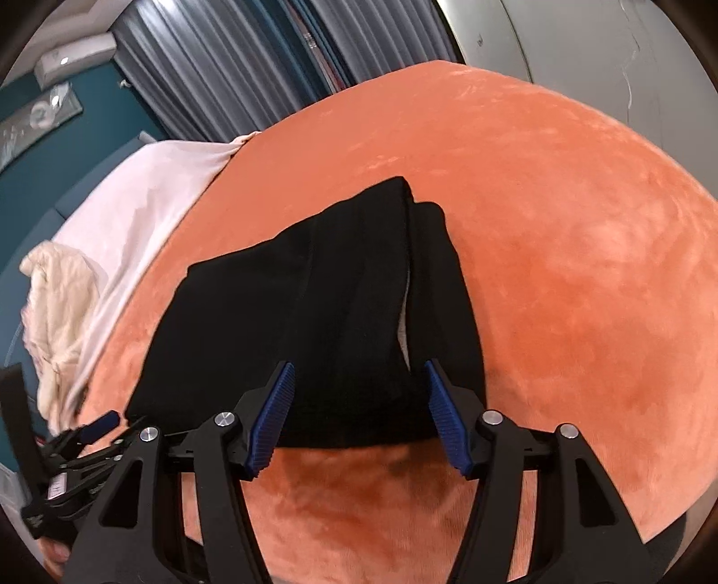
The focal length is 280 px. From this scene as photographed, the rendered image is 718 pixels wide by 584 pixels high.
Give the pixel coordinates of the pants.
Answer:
[323,306]

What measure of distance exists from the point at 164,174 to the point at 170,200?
5.87 inches

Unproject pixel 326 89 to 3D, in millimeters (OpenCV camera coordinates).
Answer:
(-247, -1396, 1493)

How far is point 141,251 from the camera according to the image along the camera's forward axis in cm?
66.0

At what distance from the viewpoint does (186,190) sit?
2.780 feet

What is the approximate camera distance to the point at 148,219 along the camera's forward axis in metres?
0.701

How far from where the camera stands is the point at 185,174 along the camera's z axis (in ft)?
2.855

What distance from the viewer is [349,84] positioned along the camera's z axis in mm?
1466

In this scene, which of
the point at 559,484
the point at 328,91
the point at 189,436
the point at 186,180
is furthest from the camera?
the point at 328,91

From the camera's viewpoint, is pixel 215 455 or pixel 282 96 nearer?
pixel 215 455

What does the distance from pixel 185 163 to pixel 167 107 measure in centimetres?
138.1

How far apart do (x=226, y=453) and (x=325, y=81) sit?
2.035 meters

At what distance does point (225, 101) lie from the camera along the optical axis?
1481mm

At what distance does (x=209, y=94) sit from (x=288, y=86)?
64.0cm

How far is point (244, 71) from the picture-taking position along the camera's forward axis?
1.317 m

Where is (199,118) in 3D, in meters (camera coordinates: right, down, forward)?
(-1.287, -1.377, 1.555)

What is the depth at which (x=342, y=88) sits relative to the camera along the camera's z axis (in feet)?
4.882

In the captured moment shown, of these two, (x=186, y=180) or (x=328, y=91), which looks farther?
(x=328, y=91)
